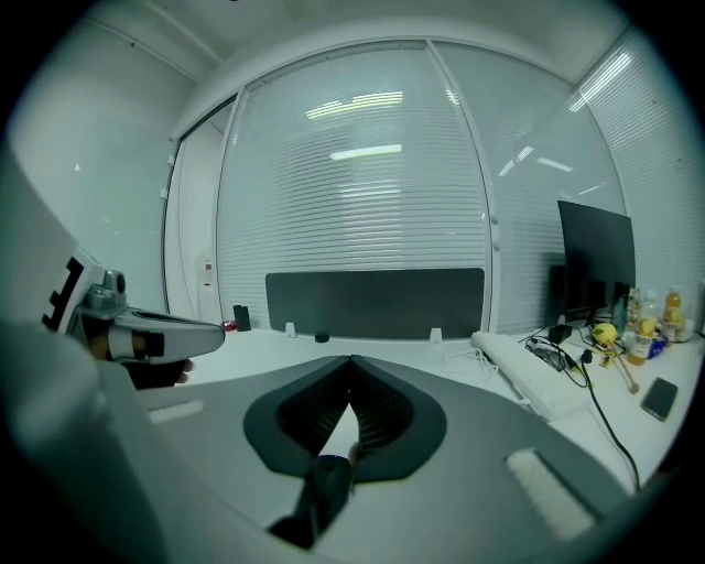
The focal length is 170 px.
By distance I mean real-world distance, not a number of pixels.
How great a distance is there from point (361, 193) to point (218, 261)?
2.613 ft

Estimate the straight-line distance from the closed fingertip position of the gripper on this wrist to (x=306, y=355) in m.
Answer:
0.449

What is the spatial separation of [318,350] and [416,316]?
0.339 m

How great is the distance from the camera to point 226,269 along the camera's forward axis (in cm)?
73.1

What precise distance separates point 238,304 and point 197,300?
1.620 metres

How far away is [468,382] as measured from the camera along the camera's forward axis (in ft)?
0.969

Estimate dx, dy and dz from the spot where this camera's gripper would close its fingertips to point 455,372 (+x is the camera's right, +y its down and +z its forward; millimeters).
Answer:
(262, 189, 235)

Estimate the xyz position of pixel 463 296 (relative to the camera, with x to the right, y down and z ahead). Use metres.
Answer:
(0.353, 0.069, 0.475)

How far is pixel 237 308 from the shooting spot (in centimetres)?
64.1

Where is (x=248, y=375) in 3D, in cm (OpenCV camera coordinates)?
(-27.8, 26.6, 36.2)

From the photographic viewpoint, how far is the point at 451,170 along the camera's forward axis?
1.586ft

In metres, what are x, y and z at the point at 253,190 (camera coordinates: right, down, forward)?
(-0.464, -0.402, 0.666)

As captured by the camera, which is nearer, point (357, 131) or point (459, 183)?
point (459, 183)

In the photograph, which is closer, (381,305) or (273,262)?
(381,305)

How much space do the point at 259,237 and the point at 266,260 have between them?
0.111 meters

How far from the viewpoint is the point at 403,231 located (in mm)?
537

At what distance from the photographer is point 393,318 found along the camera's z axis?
0.532 meters

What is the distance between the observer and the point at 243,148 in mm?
676

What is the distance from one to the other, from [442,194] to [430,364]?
21.14 inches

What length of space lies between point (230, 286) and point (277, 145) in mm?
724

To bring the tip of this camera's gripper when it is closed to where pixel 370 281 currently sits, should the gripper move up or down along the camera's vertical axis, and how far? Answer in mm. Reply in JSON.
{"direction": "up", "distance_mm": 34}

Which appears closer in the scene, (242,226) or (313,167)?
(313,167)

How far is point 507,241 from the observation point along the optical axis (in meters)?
0.455

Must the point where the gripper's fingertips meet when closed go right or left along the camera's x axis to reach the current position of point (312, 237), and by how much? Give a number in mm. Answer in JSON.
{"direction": "left", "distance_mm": 146}

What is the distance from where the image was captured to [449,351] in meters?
0.438
